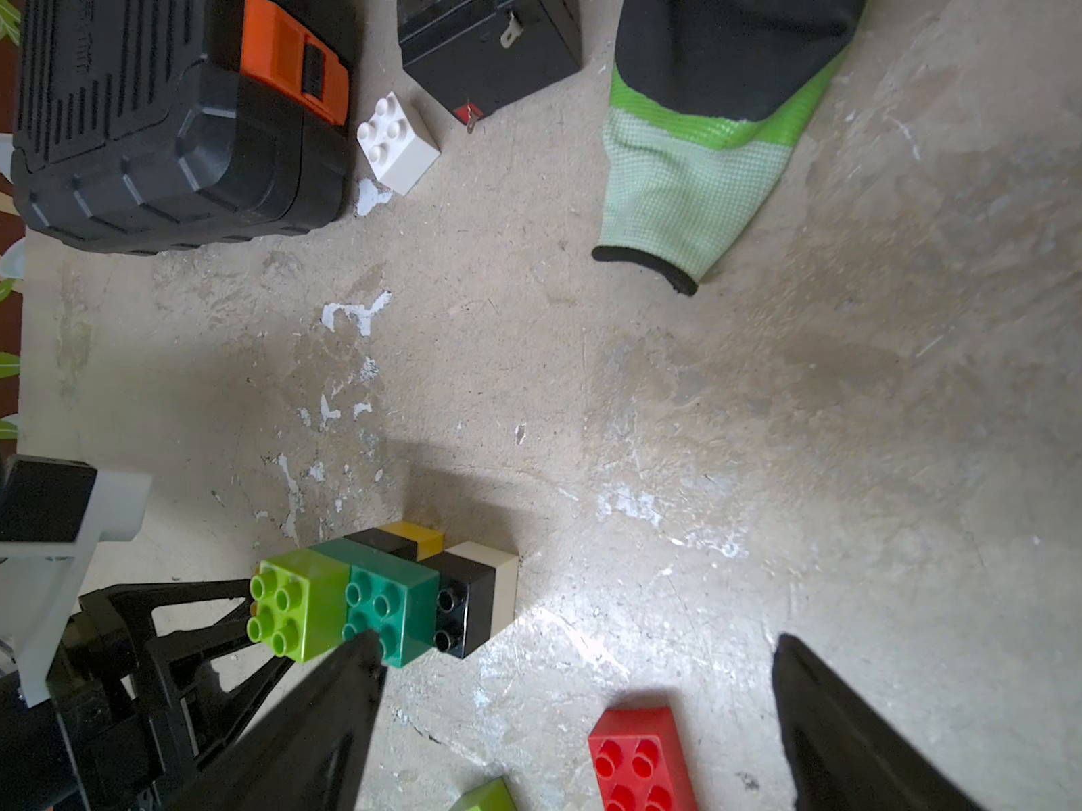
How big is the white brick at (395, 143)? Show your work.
True size ≈ 3.7 cm
Edges: (373, 172), (419, 115)
Apparent size = sqrt((419 - 373)^2 + (172 - 115)^2) = 73 px
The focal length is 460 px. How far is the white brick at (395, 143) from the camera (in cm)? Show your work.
Distance from the camera = focal length * true size / apparent size = 460 * 3.7 / 73 = 23.3 cm
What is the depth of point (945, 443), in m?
0.15
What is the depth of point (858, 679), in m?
0.16
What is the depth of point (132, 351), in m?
0.40
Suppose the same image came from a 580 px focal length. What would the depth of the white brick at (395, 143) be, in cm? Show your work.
Distance from the camera = focal length * true size / apparent size = 580 * 3.7 / 73 = 29.4 cm
